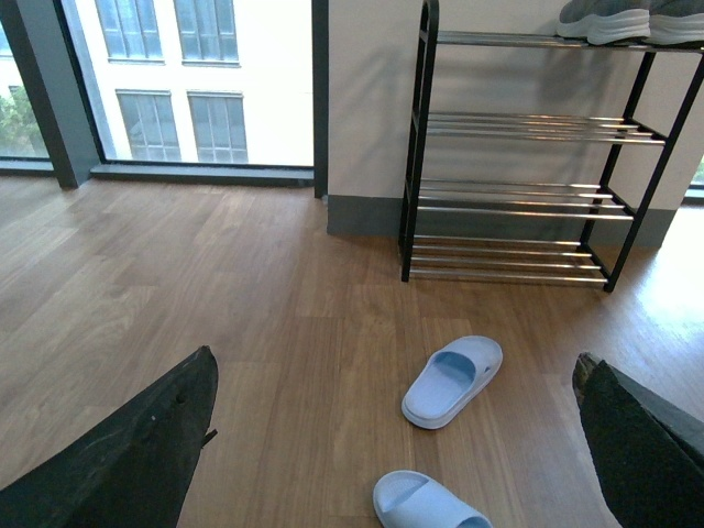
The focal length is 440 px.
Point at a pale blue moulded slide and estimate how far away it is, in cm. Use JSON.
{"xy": [460, 369], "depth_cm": 74.9}
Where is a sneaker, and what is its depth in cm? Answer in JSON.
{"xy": [597, 21], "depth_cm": 71.1}
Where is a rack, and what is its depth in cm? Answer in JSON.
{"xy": [453, 257], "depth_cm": 112.4}
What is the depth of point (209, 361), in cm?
9.4
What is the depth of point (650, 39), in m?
0.706
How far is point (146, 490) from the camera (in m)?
0.072
